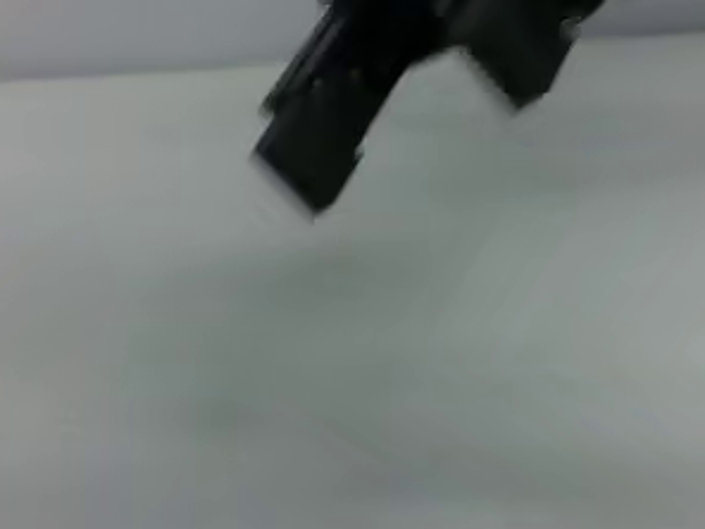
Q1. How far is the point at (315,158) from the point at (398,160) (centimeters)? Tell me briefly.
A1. Going straight from the point at (315,158) to the point at (398,160) covers 32.6 cm.

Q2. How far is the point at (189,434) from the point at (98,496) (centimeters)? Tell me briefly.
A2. Going straight from the point at (189,434) to the point at (98,496) covers 3.8 cm.

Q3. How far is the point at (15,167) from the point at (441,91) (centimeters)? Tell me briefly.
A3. Going straight from the point at (15,167) to the point at (441,91) covers 20.0 cm.

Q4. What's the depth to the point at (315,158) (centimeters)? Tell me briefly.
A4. Relative to the camera, the point at (315,158) sits at a depth of 28.3 cm.

